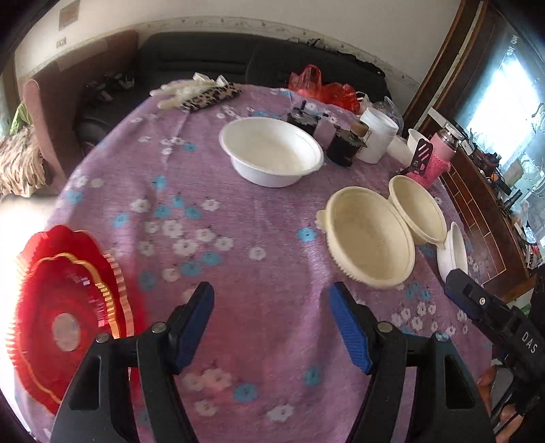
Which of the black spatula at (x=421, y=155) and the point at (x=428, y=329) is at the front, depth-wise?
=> point at (x=428, y=329)
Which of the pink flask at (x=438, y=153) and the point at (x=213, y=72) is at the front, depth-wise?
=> pink flask at (x=438, y=153)
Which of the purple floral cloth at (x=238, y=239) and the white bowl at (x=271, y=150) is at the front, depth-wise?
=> purple floral cloth
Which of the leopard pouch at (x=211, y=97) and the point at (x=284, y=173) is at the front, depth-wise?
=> point at (x=284, y=173)
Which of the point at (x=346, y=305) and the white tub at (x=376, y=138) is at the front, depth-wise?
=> point at (x=346, y=305)
